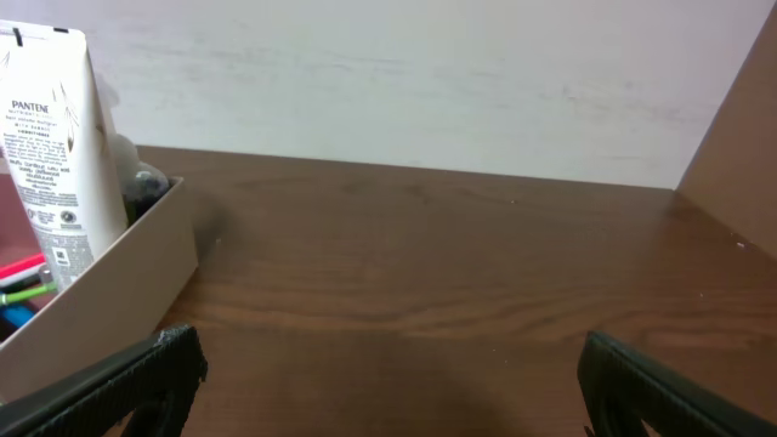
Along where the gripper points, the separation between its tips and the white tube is 14 centimeters.
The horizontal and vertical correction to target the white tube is 18 centimeters to the left and 2 centimeters up.
